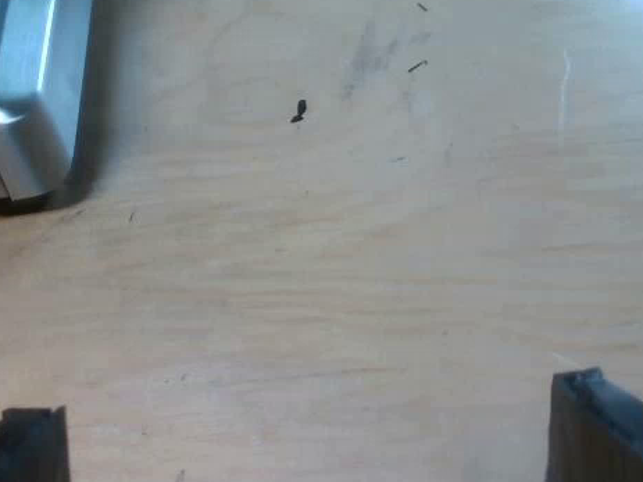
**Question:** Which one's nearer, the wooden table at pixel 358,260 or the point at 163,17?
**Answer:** The wooden table at pixel 358,260.

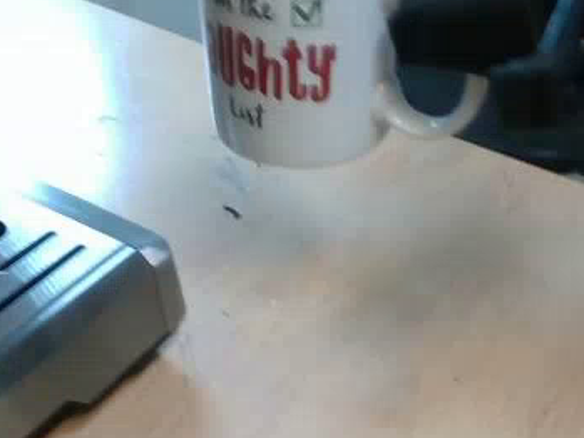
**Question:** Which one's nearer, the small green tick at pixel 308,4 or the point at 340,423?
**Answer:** The small green tick at pixel 308,4.

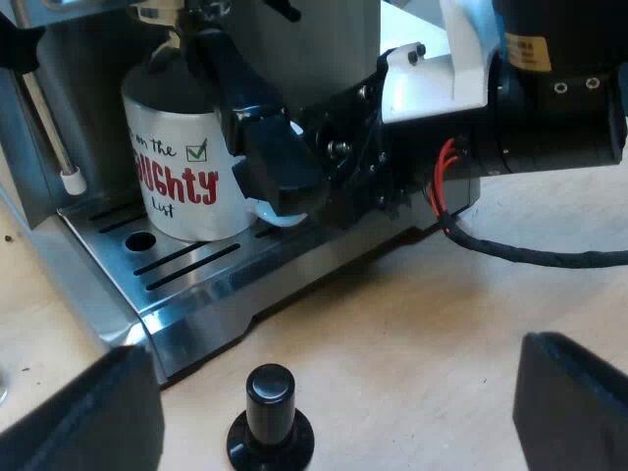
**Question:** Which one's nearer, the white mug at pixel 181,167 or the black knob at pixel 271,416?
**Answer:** The black knob.

